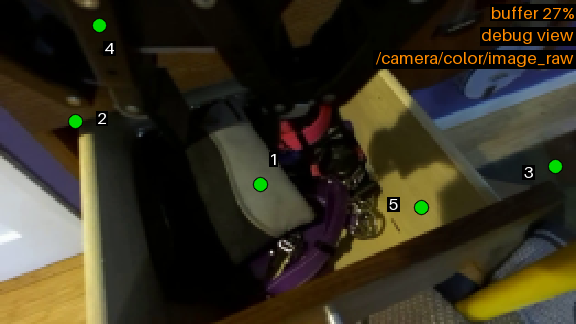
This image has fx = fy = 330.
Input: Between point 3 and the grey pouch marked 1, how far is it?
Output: roughly 171.2 cm
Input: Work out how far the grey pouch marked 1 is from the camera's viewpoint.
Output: Estimated at 35.8 cm.
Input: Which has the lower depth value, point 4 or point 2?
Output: point 4
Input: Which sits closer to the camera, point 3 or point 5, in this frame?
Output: Pretty sure it's point 5.
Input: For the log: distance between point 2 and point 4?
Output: I get 23.9 cm.
